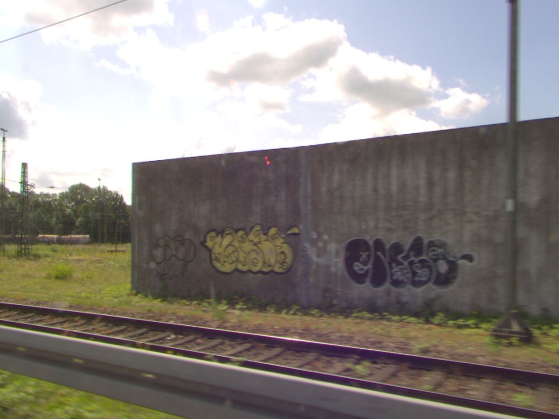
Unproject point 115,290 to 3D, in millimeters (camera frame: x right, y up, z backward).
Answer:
(-5405, -2589, -15670)

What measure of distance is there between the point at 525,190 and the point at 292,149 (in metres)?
5.76

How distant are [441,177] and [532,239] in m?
2.24

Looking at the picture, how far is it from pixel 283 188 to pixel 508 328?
6.67 meters

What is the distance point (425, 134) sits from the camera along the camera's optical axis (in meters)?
10.7

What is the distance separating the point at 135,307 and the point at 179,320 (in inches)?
107

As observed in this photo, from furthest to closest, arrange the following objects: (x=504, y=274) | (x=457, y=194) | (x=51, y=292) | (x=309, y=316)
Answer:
1. (x=51, y=292)
2. (x=309, y=316)
3. (x=457, y=194)
4. (x=504, y=274)

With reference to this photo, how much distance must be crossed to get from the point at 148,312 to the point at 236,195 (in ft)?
13.0

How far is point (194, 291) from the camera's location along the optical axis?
1380cm

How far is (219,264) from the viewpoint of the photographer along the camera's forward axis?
13.5 metres

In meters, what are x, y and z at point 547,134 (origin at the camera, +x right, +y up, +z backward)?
(5.34, 1.43, -9.28)

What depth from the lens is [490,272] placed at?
31.8 feet

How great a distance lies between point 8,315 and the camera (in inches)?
441

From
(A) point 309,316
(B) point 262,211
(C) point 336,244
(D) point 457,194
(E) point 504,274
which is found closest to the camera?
(E) point 504,274

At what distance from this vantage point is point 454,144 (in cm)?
1030

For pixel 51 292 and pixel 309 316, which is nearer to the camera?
pixel 309 316

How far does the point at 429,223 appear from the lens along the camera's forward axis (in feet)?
34.4

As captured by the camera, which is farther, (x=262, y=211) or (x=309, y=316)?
(x=262, y=211)

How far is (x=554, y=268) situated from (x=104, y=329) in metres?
8.97

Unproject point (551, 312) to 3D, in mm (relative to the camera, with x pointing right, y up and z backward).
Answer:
(5382, -1952, -9052)

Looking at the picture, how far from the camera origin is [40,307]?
444 inches

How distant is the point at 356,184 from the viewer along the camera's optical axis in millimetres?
11502

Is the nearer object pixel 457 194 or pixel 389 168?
pixel 457 194
